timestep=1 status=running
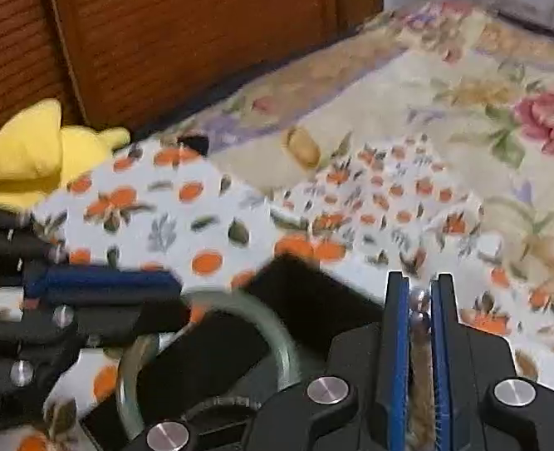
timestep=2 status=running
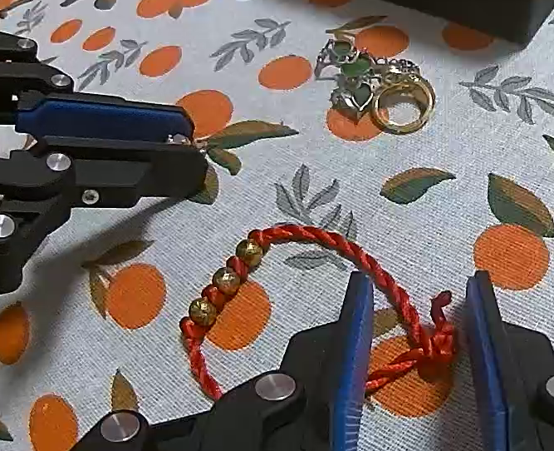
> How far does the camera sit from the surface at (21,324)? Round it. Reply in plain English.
Depth: 15 cm.
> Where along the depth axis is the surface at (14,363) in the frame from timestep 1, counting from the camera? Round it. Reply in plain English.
I'd estimate 13 cm.
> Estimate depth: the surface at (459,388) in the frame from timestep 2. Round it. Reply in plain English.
It's 11 cm away.
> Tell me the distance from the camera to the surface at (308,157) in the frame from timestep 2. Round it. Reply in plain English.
I'd say 16 cm.
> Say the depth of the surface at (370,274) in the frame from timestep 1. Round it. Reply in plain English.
The depth is 29 cm.
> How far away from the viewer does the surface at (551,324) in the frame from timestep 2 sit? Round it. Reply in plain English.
Around 11 cm.
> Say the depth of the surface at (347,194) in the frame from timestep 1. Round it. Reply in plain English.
Somewhere near 75 cm.
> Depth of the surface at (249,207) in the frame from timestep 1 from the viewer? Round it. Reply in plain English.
I'd estimate 36 cm.
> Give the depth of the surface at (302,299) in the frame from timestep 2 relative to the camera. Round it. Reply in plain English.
Estimated at 14 cm.
